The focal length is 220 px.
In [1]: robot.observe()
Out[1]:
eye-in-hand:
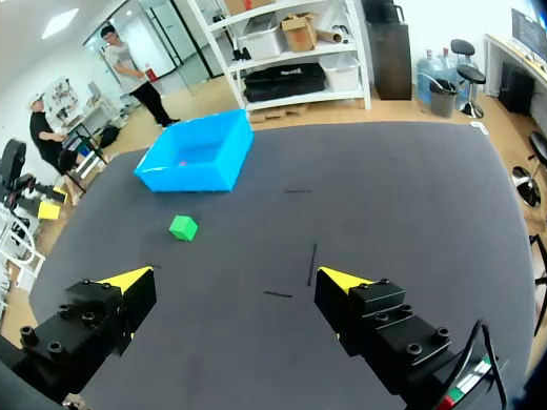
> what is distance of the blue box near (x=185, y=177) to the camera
It's roughly 0.383 metres from the lens.
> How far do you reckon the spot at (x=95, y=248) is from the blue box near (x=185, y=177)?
About 0.310 metres.
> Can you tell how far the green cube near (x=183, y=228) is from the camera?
About 0.332 metres.
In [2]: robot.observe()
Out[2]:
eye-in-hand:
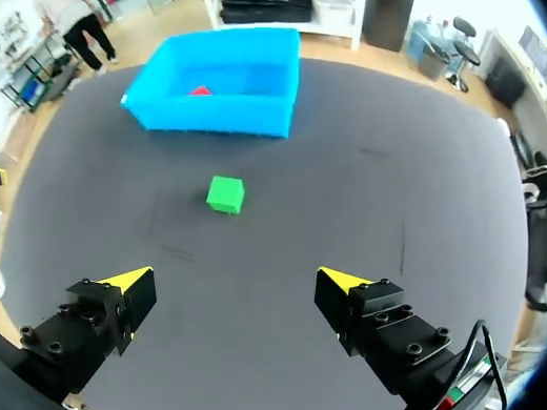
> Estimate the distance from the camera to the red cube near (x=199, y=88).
It's roughly 0.269 metres from the lens.
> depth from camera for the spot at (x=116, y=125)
Depth: 0.296 metres.
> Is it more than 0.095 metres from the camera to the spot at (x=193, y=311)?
yes
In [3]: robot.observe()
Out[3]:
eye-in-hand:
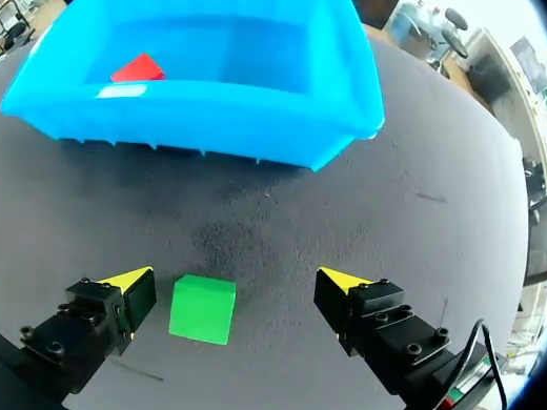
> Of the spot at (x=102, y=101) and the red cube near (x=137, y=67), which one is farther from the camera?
The red cube near (x=137, y=67) sits farther back.
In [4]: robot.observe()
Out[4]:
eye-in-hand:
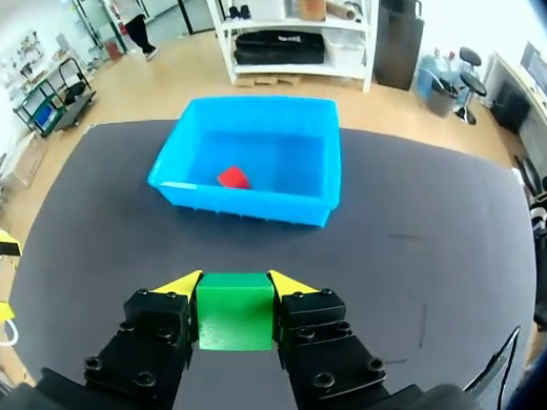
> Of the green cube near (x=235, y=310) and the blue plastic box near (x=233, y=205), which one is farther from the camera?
The blue plastic box lies farther out.
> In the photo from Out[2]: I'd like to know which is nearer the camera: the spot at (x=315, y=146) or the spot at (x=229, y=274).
The spot at (x=229, y=274), it seems.
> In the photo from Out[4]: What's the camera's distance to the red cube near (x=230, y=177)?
That's 0.286 metres.
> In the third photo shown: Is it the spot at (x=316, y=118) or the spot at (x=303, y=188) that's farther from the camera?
It's the spot at (x=303, y=188).
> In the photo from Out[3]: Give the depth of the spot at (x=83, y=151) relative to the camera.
Around 0.119 metres.
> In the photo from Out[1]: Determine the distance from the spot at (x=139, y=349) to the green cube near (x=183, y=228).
Looks like 0.215 metres.
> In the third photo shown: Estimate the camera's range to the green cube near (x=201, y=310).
Its depth is about 0.094 metres.
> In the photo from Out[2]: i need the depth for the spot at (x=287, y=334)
Maybe 0.203 metres.
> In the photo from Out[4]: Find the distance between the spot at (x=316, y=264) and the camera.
About 0.257 metres from the camera.
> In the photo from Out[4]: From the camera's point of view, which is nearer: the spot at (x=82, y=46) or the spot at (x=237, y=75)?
The closer one is the spot at (x=237, y=75).
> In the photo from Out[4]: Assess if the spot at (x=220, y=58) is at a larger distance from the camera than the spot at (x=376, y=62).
yes
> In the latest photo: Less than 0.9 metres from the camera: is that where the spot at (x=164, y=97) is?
no
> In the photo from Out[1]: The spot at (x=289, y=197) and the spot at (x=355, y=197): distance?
I'd say 0.102 metres.
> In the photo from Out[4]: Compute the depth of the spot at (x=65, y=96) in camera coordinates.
It's roughly 1.962 metres from the lens.
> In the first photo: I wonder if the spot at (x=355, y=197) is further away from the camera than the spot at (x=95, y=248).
no
